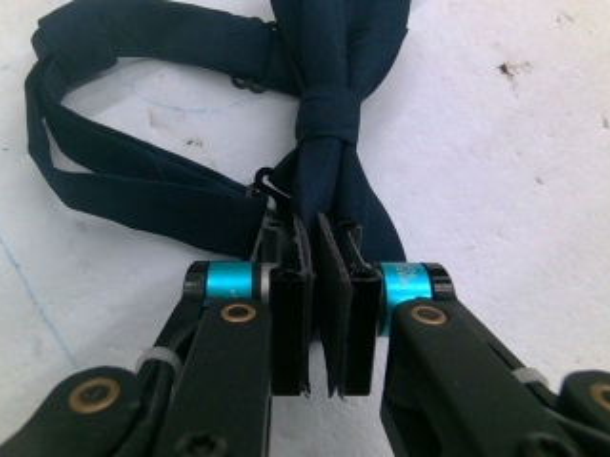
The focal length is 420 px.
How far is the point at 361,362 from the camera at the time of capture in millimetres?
82

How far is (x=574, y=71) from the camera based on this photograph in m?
0.163

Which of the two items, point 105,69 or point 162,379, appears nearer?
point 162,379

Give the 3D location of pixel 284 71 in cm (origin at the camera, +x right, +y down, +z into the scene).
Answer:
(-0.7, -5.2, 13.5)

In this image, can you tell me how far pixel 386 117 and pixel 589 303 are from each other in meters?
0.085

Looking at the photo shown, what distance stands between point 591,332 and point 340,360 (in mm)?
90

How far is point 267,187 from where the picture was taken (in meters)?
0.107

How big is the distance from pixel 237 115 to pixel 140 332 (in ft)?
0.240

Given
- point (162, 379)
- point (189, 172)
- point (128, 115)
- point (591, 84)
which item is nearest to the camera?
point (162, 379)

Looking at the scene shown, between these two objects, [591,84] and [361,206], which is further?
[591,84]

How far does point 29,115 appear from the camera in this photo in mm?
116

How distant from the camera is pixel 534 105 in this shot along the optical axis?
0.154 meters

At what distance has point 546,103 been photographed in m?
0.156

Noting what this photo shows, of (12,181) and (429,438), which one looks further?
(12,181)

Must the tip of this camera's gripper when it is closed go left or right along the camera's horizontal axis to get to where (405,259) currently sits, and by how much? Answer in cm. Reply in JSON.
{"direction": "right", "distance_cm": 2.6}

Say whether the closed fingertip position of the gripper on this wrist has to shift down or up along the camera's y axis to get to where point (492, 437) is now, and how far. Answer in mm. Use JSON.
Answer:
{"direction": "down", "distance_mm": 17}

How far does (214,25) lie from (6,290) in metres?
0.101

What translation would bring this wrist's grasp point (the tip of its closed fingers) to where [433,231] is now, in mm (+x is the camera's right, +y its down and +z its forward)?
(40, -7, 17)

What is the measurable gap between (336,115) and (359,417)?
0.078 metres

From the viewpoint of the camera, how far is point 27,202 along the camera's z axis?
0.112m

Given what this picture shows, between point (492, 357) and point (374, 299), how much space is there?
22 mm

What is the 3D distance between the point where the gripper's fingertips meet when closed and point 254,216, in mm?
25

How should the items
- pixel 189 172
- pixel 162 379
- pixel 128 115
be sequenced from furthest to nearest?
pixel 128 115 > pixel 189 172 > pixel 162 379

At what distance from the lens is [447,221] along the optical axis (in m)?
0.133

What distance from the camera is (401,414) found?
0.077 metres

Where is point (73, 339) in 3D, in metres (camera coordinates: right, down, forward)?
(-0.061, 0.029, 0.103)

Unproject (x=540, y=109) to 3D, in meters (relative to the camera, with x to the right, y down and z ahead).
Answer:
(0.083, -0.042, 0.154)
